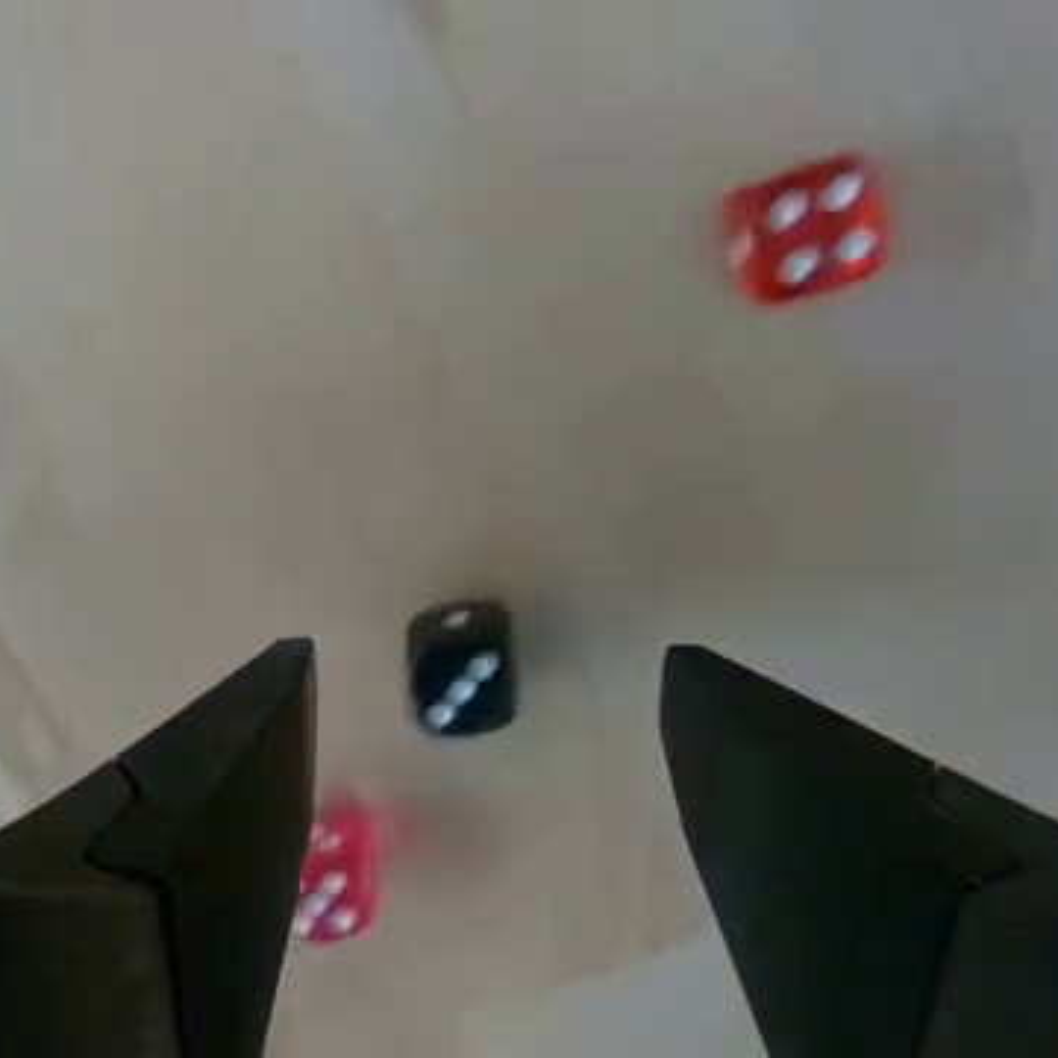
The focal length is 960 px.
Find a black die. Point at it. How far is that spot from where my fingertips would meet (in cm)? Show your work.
Where the fingertips would meet: at (489, 704), depth ≈ 11.0 cm
Black die: at (456, 668), depth ≈ 12.0 cm
Forward = object depth - fingertip depth = 12.0 - 11.0 = 1.0 cm
Right of the fingertips ≈ -0.3 cm
Down from the fingertips ≈ -0.3 cm
Distance = sqrt(forward^2 + right^2 + down^2) = sqrt(1.0^2 + (-0.3)^2 + (-0.3)^2) = 1.1 cm
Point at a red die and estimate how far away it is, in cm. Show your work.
Position in the image: (803, 227)
Edge pixels: (789, 171), (824, 293)
Apparent span = sqrt((824 - 789)^2 + (293 - 171)^2) = 127 px
Actual span ≈ 1.5 cm
Depth = focal length * actual span / apparent span = 960 * 1.5 / 127 = 11.3 cm
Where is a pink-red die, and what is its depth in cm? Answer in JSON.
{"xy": [333, 865], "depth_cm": 13.5}
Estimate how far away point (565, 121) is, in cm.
11.4
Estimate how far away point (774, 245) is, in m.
0.11
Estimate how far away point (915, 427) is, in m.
0.12
